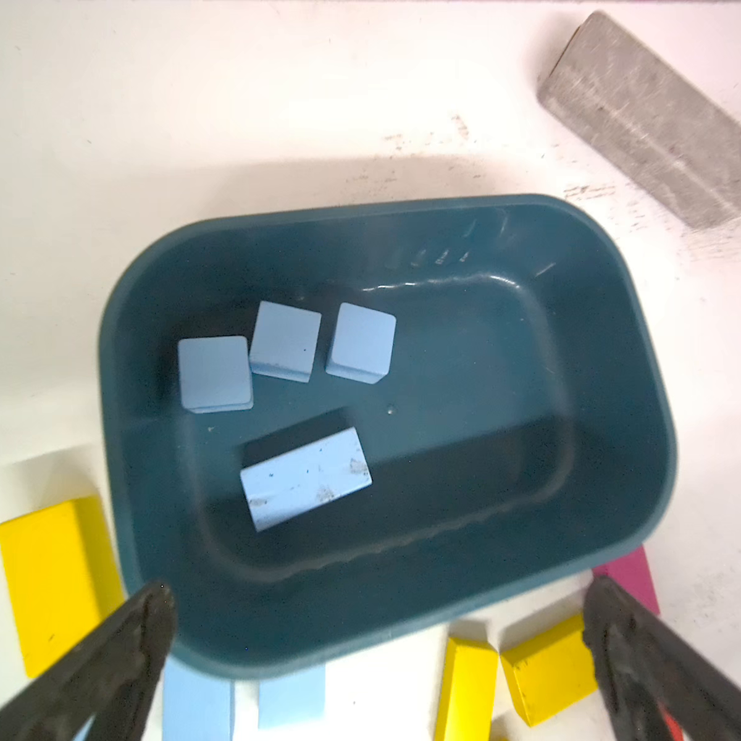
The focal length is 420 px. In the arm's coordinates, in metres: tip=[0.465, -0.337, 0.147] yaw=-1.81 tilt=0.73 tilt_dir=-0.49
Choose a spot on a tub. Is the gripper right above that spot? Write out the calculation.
Tub: at (468, 398)
Going straight down, the gripper lands at: (327, 526)
Offset right in the image ≈ 0.082 m
Offset up in the image ≈ 0.065 m
Image right, in the arm's axes = (cos(yaw), sin(yaw)) = (cos(-1.81), sin(-1.81)) = (-0.237, -0.972)
Image up, in the arm's axes = (-sin(yaw), cos(yaw)) = (0.972, -0.237)
Move = offset right * image right + offset up * image up = 0.082 * (-0.237, -0.972) + 0.065 * (0.972, -0.237) = (0.044, -0.095) m
New position = tip + move = (0.465, -0.337) + (0.044, -0.095) = (0.509, -0.432) m
Distance to move = sqrt(0.044^2 + (-0.095)^2) = 0.105 m
Lined up (within 0.02 m)? 0.105 >= 0.02, so no
